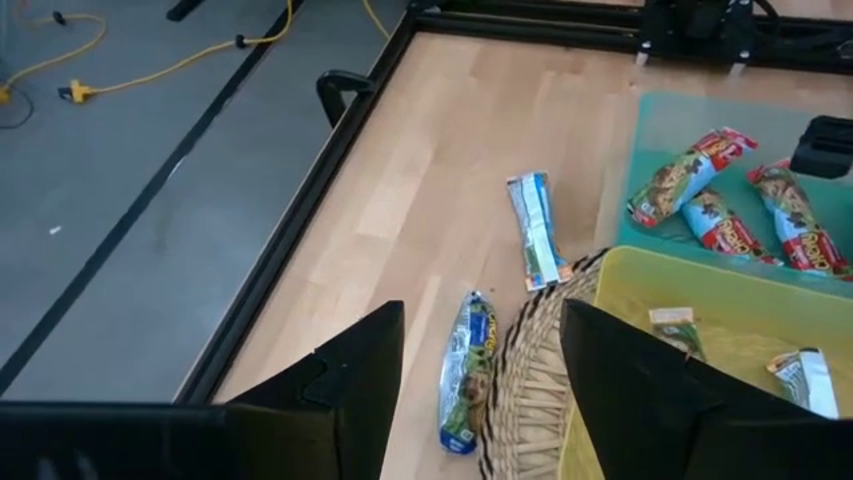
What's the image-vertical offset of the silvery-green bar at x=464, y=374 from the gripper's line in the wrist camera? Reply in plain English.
Shift 159 mm down to line up.
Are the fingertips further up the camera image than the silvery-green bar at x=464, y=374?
Yes.
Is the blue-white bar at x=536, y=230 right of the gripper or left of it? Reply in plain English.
Right.
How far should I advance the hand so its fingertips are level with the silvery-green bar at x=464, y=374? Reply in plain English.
That'd be 192 mm.
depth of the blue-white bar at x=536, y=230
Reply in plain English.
About 403 mm from the camera.
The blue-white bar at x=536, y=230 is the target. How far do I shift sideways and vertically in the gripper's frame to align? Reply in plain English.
You'd move 88 mm right and 69 mm down.
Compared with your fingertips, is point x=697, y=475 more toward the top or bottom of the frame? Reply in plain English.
Point x=697, y=475 is nearer the bottom of the frame than the fingertips.
